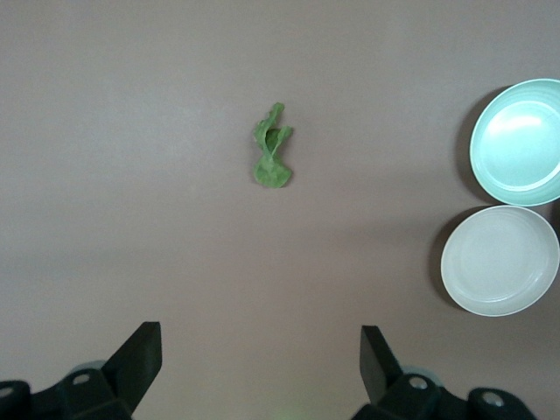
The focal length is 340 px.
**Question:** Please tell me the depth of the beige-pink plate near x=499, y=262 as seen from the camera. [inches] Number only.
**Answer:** 23

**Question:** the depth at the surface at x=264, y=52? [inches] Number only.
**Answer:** 21

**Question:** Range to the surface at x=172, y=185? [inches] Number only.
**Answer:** 23

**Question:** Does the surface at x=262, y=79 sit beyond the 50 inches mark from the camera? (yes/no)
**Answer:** no

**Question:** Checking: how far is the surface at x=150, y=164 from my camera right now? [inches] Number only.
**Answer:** 23

